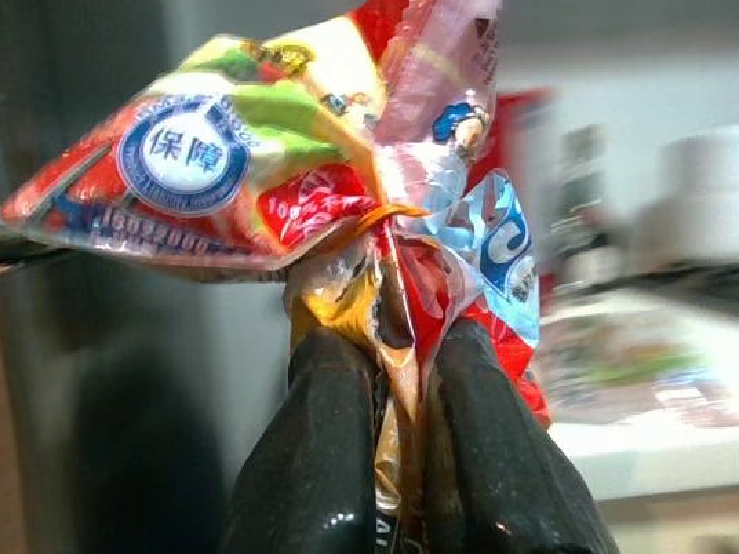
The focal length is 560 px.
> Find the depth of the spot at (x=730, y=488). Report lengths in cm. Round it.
In this image, the depth of the spot at (x=730, y=488) is roughly 37 cm.
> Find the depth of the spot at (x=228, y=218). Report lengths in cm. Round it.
In this image, the depth of the spot at (x=228, y=218) is roughly 9 cm.
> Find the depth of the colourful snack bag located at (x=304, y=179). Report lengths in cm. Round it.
In this image, the depth of the colourful snack bag located at (x=304, y=179) is roughly 10 cm.
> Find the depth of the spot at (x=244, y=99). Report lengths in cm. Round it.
In this image, the depth of the spot at (x=244, y=99) is roughly 9 cm.
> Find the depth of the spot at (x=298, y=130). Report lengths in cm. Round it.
In this image, the depth of the spot at (x=298, y=130) is roughly 10 cm.
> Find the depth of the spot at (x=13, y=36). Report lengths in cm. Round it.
In this image, the depth of the spot at (x=13, y=36) is roughly 30 cm.
